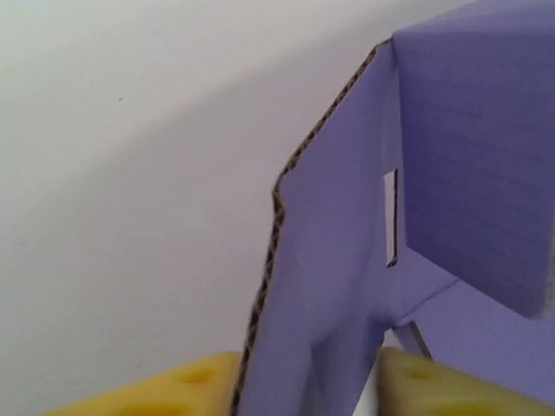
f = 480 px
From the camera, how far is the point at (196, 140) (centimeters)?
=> 21
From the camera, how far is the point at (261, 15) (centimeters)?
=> 23
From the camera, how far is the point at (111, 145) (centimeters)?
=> 21
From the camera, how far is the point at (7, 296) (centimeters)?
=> 18
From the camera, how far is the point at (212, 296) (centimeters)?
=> 18
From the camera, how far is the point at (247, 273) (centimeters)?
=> 18
